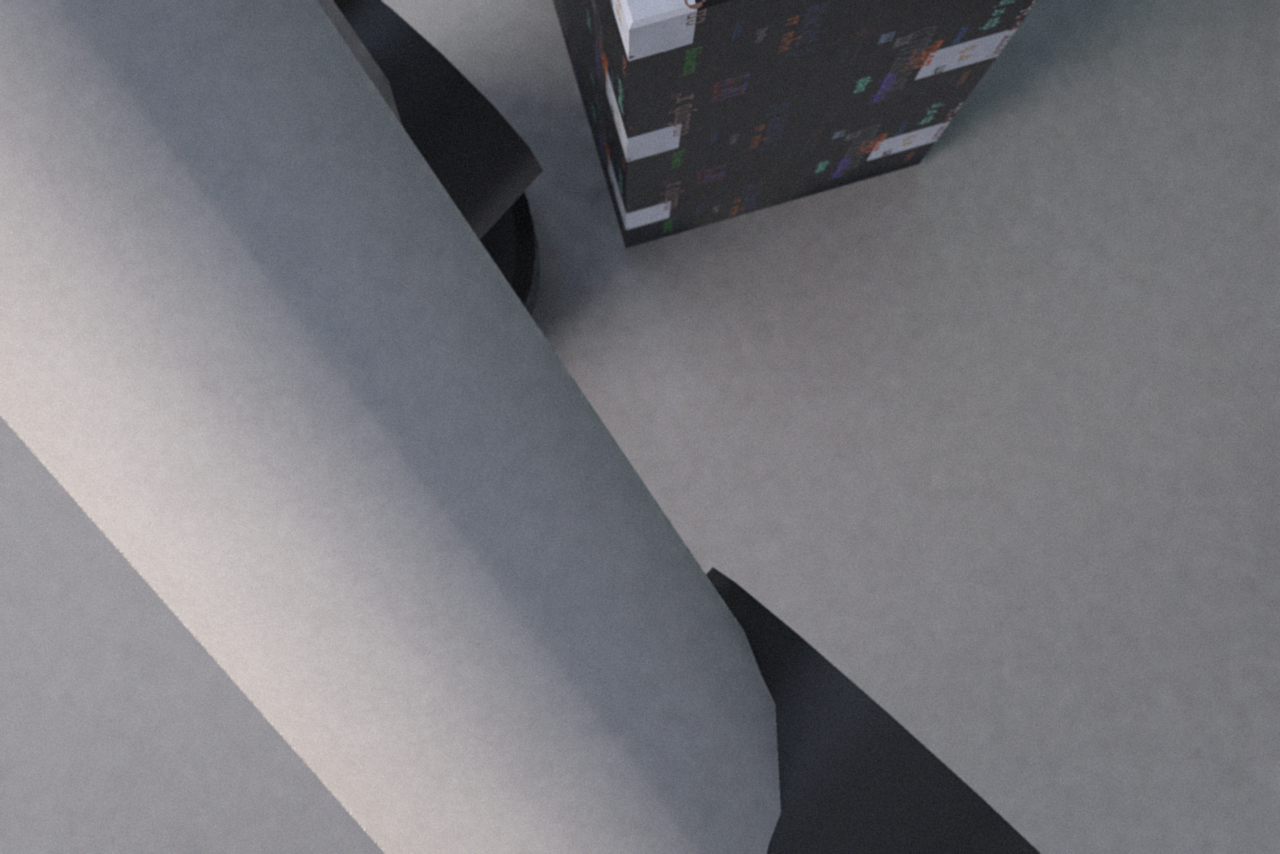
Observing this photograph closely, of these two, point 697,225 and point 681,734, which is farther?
point 697,225

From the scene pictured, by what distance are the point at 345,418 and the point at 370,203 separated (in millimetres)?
18

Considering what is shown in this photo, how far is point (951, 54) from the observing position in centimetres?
37.0

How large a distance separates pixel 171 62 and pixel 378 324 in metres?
0.03

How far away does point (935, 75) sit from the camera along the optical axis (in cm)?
38.5

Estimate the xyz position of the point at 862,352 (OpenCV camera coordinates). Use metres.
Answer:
(0.053, -0.018, 0.481)

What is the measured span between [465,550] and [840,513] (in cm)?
31.2

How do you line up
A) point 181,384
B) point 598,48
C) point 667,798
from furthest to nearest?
1. point 598,48
2. point 667,798
3. point 181,384

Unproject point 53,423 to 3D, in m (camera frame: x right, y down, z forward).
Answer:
(-0.048, 0.000, 0.165)

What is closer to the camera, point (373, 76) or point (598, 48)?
point (373, 76)

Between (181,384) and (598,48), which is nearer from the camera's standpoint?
(181,384)

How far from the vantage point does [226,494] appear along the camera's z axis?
166mm

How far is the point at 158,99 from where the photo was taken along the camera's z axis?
15.1 cm

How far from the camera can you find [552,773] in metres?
0.18

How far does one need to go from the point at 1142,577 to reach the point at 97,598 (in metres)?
0.24

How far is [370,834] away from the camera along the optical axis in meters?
0.20

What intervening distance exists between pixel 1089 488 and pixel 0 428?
25.7cm

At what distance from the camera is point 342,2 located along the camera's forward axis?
360 millimetres

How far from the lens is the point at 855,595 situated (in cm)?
47.7

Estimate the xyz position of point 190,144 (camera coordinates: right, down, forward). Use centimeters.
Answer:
(-3.4, -2.1, 15.3)

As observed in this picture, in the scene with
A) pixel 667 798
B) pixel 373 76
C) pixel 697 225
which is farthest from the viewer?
pixel 697 225

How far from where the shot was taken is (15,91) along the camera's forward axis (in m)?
0.15
